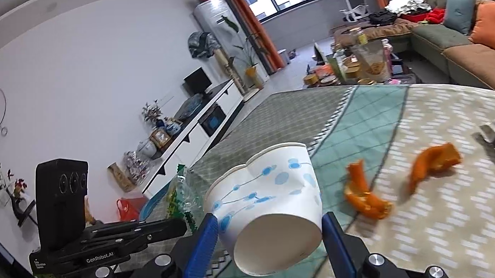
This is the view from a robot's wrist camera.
Question: Check whether the width of the dented white blue-dotted paper cup is under 140 millimetres. Yes or no?
Answer: yes

